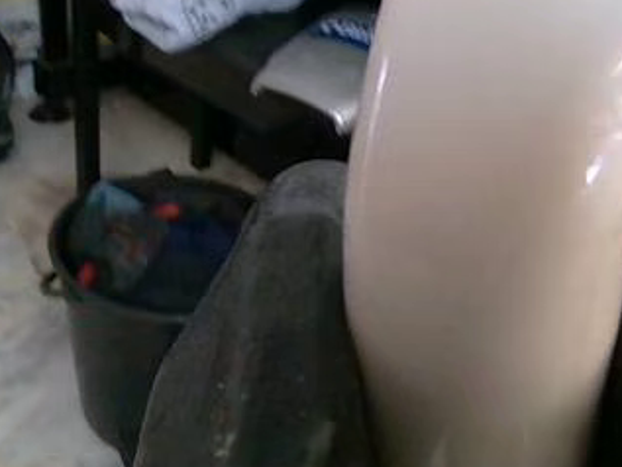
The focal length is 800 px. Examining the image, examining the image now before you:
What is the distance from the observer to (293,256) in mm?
68

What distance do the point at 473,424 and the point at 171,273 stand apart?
0.845 meters

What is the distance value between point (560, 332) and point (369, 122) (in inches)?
0.82

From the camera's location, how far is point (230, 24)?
3.307 feet

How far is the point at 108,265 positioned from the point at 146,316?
9.1 cm

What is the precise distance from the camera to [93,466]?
99.4cm

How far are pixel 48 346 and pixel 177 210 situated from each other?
13.13 inches

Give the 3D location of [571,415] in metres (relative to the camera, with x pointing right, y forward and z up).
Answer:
(0.020, 0.062, -0.014)

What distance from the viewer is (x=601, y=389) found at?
0.063 meters

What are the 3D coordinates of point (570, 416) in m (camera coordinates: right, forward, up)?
(0.020, 0.062, -0.014)

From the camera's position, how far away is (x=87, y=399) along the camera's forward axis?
1005 millimetres

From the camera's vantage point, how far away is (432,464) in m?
0.065

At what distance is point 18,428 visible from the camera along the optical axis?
1.021 m

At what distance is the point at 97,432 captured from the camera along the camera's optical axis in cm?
101.9

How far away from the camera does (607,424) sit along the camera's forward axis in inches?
2.51

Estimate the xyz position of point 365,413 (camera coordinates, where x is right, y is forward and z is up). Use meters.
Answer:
(0.005, 0.065, -0.014)
